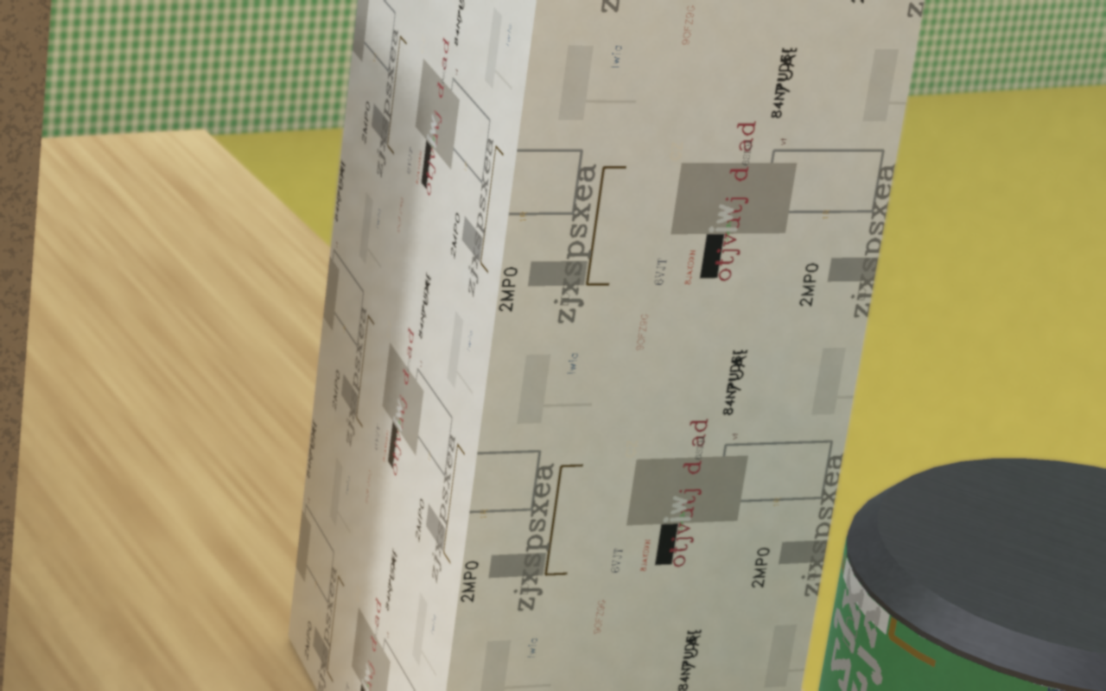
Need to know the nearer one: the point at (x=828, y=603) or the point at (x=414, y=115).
The point at (x=414, y=115) is closer.
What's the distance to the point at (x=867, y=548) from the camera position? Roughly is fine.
About 50 centimetres.
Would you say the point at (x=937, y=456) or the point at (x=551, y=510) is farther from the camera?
The point at (x=937, y=456) is more distant.
